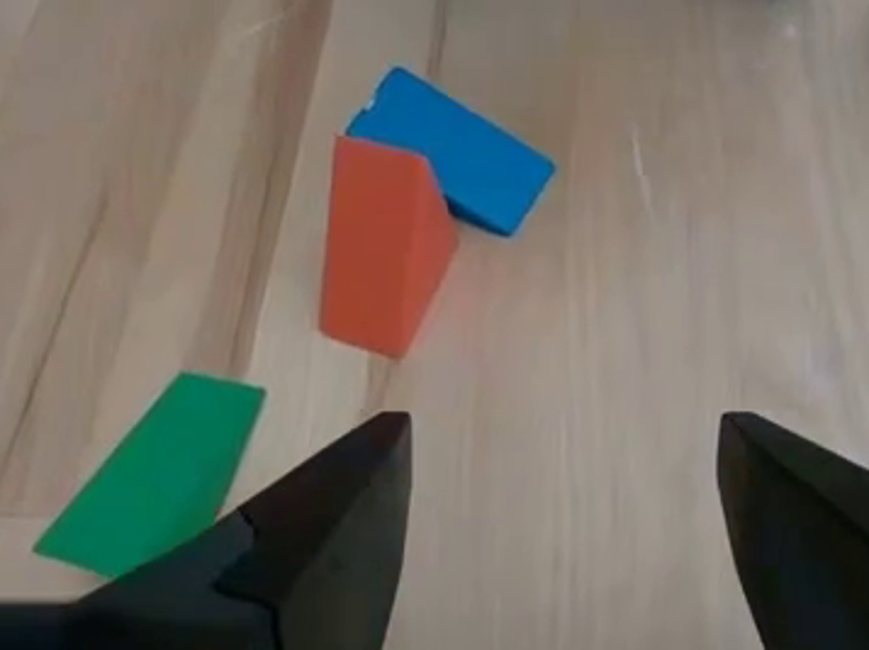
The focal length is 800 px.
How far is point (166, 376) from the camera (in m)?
0.236
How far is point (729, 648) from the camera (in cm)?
17.5
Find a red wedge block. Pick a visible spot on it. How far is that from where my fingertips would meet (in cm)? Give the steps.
Where the fingertips would meet: pixel (568, 439), depth ≈ 10.9 cm
Red wedge block: pixel (393, 225), depth ≈ 21.4 cm
Ahead = object depth - fingertip depth = 21.4 - 10.9 = 10.5 cm
Right of the fingertips ≈ -3.7 cm
Down from the fingertips ≈ -4.0 cm
Straight-line distance = √(ahead² + right² + down²) = √(10.5² + (-3.7)² + (-4.0)²) = 11.8 cm
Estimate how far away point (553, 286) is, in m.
0.226
